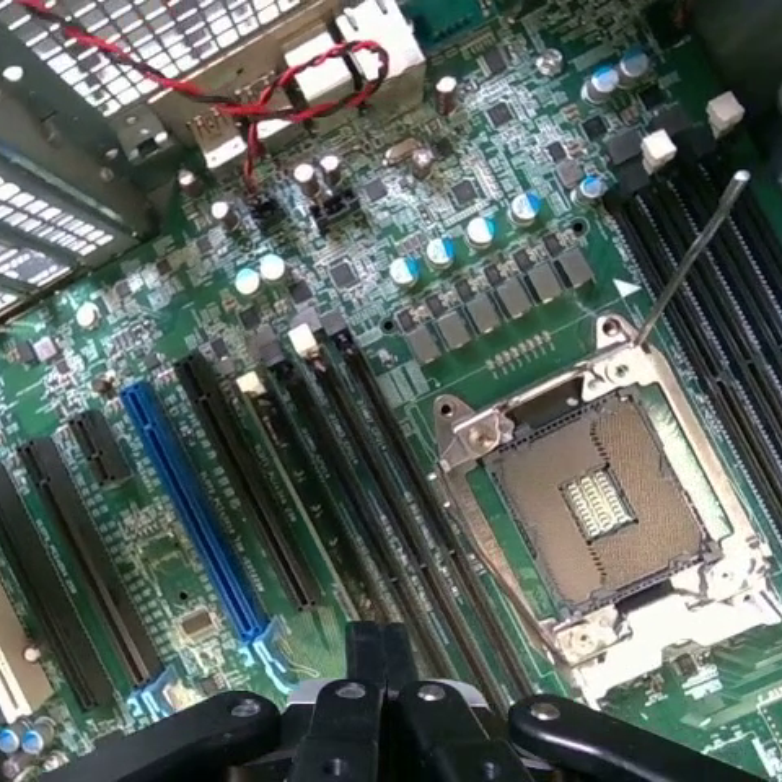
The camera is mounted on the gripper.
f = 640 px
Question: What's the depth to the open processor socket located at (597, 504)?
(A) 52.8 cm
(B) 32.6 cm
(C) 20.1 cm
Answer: C

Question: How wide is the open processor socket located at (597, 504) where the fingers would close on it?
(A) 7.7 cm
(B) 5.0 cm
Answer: A

